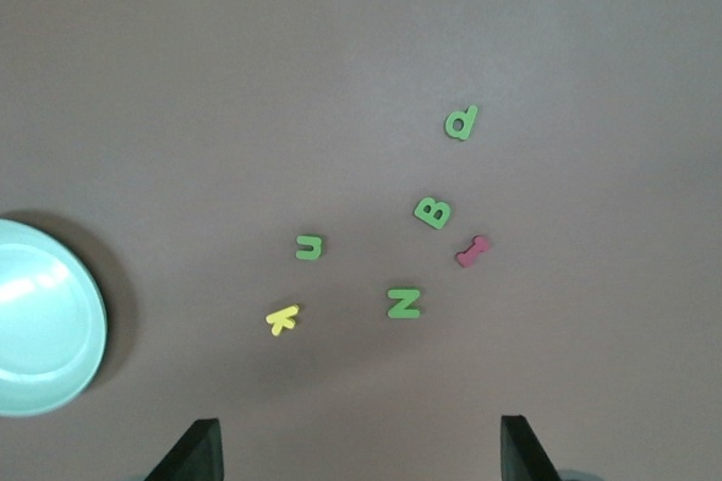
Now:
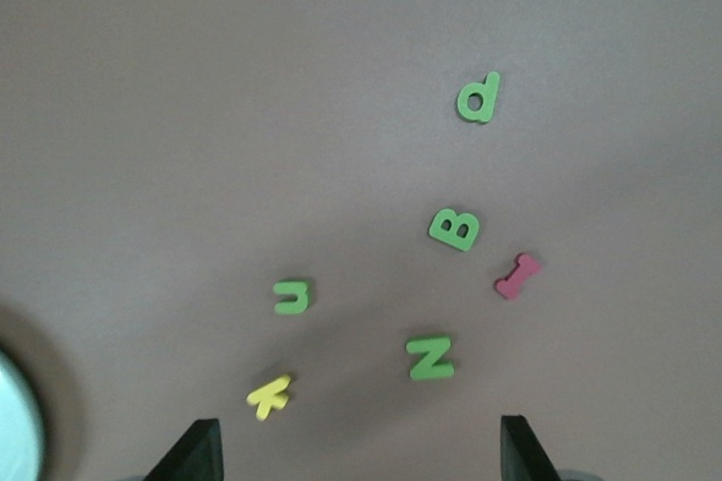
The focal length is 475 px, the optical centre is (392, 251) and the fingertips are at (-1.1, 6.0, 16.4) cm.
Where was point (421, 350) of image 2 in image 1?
[398, 297]
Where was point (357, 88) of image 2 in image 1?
[375, 103]
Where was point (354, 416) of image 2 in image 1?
[343, 341]
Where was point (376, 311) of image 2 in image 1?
[368, 265]
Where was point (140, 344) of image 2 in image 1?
[190, 269]
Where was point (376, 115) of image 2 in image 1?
[386, 124]
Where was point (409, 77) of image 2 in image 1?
[413, 100]
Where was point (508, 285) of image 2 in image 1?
[465, 257]
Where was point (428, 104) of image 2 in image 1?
[425, 122]
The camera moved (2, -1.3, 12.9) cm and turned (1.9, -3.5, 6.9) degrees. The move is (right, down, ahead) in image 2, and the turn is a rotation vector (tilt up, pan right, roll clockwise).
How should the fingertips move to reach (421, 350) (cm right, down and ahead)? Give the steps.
Match in image 1: (398, 297)
Lens distortion: small
Corrected for the turn = (398, 297) rotated by (-1.9, 3.5, -6.9) degrees = (434, 310)
Shift in y = 310 − 350 = -40 px
Pixels from centre = 310 − 251 = 59 px
Depth = (focal length × move down − pixels from centre × move ahead) / shift = (475 × (-1.3) − 59 × 12.9) / (-40) = (-617.5 − 761.1) / (-40) = -1378.6 / (-40) = 34.5 cm
Right of the camera = (x − centre x) × depth / focal length = (421 − 392) × 34.5 / 475 = 2.1 cm
Down from the camera = (y − centre y) × depth / focal length = (350 − 251) × 34.5 / 475 = 7.2 cm
Offset = (right, down, depth) − fingertips = (2.1, 7.2, 34.5) − (-1.1, 6.0, 16.4) = (3.2, 1.2, 18.1) cm
Between the fingers? no
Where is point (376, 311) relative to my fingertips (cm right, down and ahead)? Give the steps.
Match in image 1: (368, 265)
Lens distortion: small
Corrected for the turn = (368, 265) rotated by (-1.9, 3.5, -6.9) degrees = (400, 282)
Shift in y = 282 − 311 = -29 px
Pixels from centre = 282 − 251 = 31 px
Depth = (focal length × move down − pixels from centre × move ahead) / shift = (475 × (-1.3) − 31 × 12.9) / (-29) = (-617.5 − 399.9) / (-29) = -1017.4 / (-29) = 35.1 cm
Right of the camera = (x − centre x) × depth / focal length = (376 − 392) × 35.1 / 475 = -1.2 cm
Down from the camera = (y − centre y) × depth / focal length = (311 − 251) × 35.1 / 475 = 4.4 cm
Offset = (right, down, depth) − fingertips = (-1.2, 4.4, 35.1) − (-1.1, 6.0, 16.4) = (-0.1, -1.6, 18.7) cm
Between the fingers? no
